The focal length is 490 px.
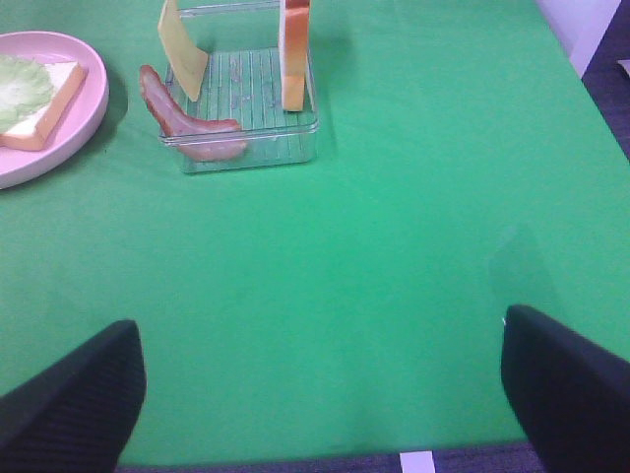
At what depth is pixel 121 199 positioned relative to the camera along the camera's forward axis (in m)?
0.42

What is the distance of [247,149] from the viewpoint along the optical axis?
433 millimetres

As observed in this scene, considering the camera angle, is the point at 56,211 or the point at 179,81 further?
the point at 179,81

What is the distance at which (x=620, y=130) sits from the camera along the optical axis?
4.898ft

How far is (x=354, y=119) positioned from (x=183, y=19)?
21.0 cm

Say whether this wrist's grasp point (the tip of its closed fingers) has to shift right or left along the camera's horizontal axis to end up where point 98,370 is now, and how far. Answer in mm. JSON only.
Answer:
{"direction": "left", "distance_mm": 42}

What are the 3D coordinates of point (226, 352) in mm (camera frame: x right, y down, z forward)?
(-61, 93, 343)

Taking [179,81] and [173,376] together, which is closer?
[173,376]

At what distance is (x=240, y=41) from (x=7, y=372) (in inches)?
15.02

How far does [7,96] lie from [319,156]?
30.1 centimetres

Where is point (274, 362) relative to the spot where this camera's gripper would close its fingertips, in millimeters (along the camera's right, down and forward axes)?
(-28, 67, 218)

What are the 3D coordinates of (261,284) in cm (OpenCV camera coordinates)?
(-4.0, 5.0, 37.3)

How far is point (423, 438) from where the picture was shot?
0.31m

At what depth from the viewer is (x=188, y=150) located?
424 millimetres

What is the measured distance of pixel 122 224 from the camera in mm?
410

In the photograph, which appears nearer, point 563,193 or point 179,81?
point 563,193

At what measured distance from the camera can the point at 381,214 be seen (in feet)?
1.34

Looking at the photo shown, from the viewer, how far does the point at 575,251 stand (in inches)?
15.00

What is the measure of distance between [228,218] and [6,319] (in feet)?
0.58

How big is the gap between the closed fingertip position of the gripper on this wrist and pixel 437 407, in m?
0.23

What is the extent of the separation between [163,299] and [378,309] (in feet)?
0.52

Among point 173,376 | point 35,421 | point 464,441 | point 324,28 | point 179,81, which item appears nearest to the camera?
point 35,421

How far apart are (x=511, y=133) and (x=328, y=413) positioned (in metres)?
0.30

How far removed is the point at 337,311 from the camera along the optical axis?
358mm

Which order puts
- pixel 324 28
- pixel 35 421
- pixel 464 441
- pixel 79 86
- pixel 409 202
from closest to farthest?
pixel 35 421, pixel 464 441, pixel 409 202, pixel 79 86, pixel 324 28

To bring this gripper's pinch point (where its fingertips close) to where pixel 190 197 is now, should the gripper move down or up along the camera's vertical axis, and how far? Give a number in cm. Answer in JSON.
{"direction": "up", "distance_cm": 4.9}

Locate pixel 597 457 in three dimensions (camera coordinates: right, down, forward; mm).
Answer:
(49, 41, 86)
